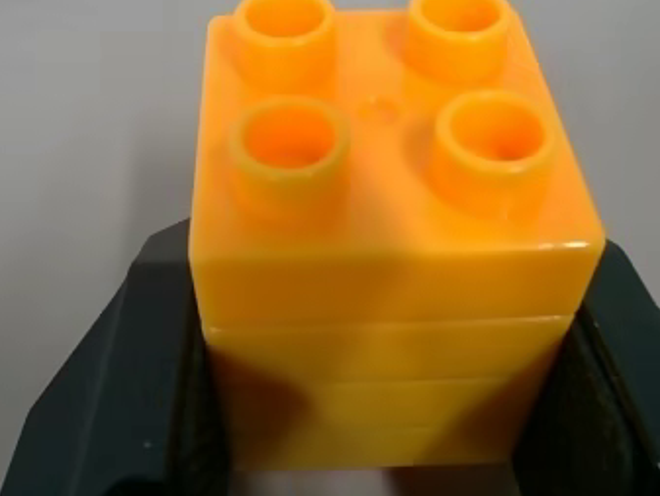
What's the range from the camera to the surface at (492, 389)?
76 mm
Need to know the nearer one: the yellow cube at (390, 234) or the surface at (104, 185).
the yellow cube at (390, 234)
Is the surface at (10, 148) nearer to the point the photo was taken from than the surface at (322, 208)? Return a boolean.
false
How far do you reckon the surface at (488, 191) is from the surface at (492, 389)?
23 mm
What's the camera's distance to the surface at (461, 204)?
64 mm
